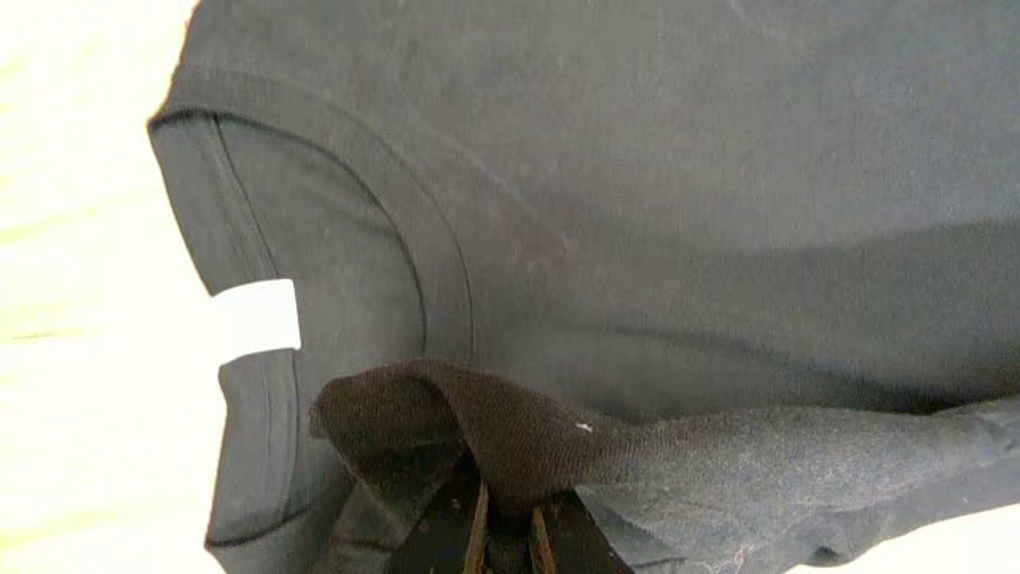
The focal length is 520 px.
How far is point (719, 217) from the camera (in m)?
0.220
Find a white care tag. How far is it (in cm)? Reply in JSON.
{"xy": [257, 326], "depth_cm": 21.1}
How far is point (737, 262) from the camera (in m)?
0.218
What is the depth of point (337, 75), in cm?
22.3
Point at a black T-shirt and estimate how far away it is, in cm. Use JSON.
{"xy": [657, 206], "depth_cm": 22.0}
